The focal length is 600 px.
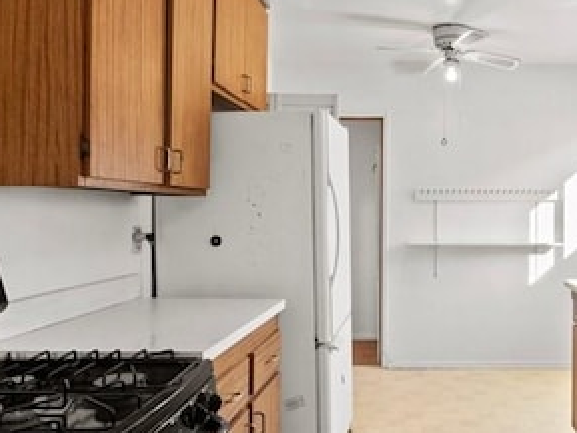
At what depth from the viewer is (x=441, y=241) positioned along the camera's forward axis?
4597 mm

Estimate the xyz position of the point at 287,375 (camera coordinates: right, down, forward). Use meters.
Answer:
(0.02, 0.70, 2.71)

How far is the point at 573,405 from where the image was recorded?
292 cm

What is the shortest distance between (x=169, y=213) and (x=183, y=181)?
0.49 m

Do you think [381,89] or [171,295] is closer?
[171,295]

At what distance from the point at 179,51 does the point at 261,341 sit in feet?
3.59

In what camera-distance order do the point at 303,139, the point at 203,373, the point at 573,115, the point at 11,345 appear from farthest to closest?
1. the point at 573,115
2. the point at 303,139
3. the point at 11,345
4. the point at 203,373

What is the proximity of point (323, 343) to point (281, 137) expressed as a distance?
0.93 m

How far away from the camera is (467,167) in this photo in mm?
4567

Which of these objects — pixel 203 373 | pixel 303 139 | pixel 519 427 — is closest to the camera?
pixel 203 373

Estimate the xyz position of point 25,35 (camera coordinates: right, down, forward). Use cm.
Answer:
(-65, -47, 172)

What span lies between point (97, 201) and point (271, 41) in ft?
6.94

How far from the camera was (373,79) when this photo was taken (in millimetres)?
4671

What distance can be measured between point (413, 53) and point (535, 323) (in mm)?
2320

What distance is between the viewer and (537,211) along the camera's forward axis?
444cm

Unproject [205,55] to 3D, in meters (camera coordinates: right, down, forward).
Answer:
(-0.31, -0.65, 2.51)

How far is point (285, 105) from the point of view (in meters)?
4.85

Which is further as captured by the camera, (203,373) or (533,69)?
(533,69)

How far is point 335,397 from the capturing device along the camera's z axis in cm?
283

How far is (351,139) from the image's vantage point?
5623 mm

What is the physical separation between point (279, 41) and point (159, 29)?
2.11 meters

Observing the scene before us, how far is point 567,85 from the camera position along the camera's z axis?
4.38m

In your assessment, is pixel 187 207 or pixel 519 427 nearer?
pixel 187 207
